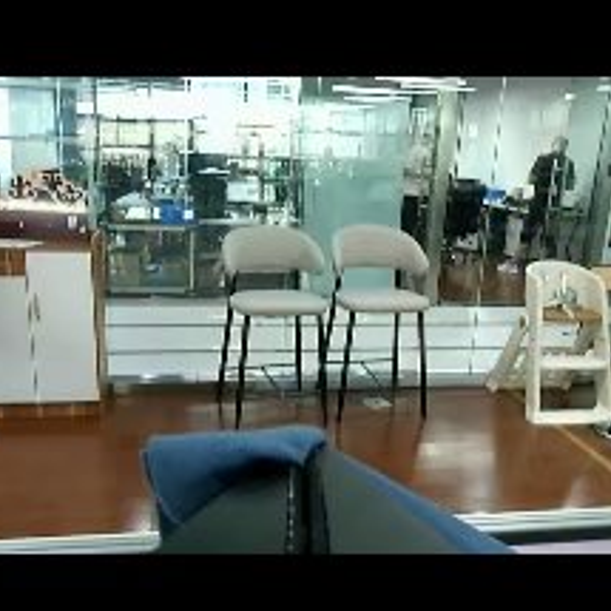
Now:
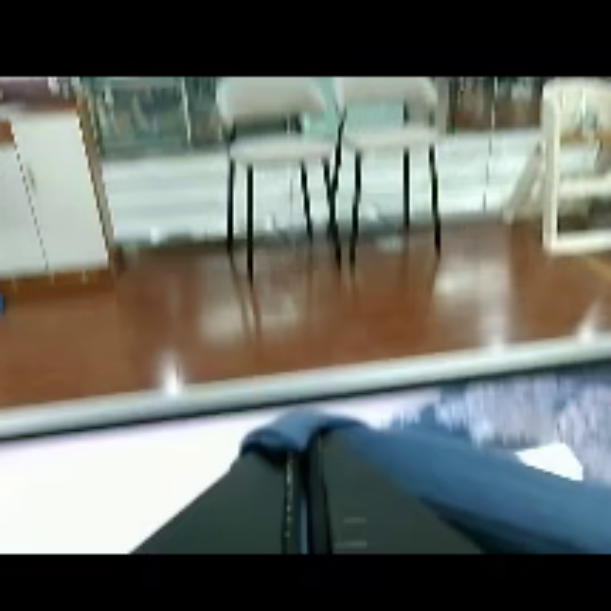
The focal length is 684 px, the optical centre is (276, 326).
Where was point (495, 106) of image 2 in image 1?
[481, 282]
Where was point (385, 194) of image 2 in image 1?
[374, 354]
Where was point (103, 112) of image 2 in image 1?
[113, 253]
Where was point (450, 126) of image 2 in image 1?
[440, 296]
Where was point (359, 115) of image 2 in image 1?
[354, 278]
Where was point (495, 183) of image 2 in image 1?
[481, 353]
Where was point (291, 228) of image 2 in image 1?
[281, 378]
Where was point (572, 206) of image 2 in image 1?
[554, 380]
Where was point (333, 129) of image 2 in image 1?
[330, 287]
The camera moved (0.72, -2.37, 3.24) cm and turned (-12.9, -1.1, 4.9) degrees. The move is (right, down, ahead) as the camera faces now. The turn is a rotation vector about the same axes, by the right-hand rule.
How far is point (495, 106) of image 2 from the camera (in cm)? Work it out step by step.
In image 1: (481, 282)
Lens distortion: small
With the camera's turn undone = (481, 282) rotated by (12.9, 1.1, -4.9) degrees = (493, 102)
Disparity in y = 102 - 106 = -4 px, too small to triangulate
Estimated depth ≈ 297.3 cm
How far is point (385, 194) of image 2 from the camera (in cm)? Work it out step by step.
In image 1: (374, 354)
Lens distortion: small
With the camera's turn undone = (374, 354) rotated by (12.9, 1.1, -4.9) degrees = (385, 189)
Disparity in y = 189 - 194 = -5 px, too small to triangulate
Estimated depth ≈ 290.2 cm
